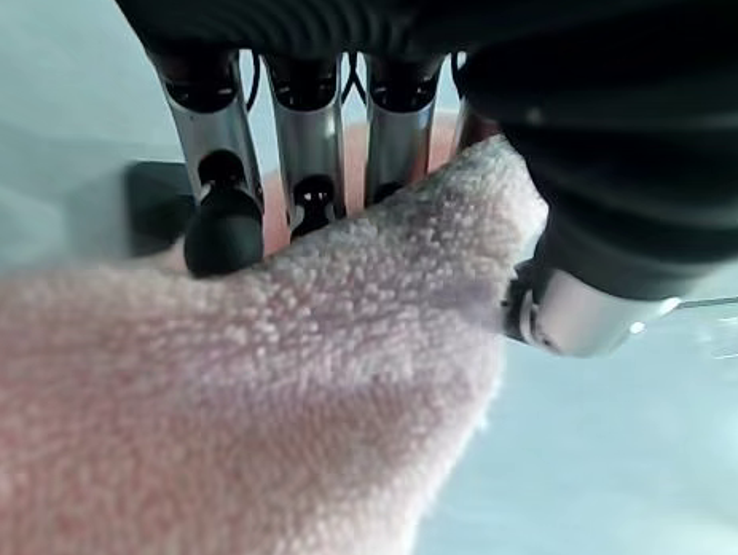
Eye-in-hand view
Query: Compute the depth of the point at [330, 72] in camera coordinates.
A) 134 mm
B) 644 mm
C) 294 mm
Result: A)
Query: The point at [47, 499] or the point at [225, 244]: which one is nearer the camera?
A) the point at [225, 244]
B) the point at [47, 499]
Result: B)
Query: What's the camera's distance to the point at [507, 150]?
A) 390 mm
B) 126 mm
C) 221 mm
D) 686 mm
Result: B)
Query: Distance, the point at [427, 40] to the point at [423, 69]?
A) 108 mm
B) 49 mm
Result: B)
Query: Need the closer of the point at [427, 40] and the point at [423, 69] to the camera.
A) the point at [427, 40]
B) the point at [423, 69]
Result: A)
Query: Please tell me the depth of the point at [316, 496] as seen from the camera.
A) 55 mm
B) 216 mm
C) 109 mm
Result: C)
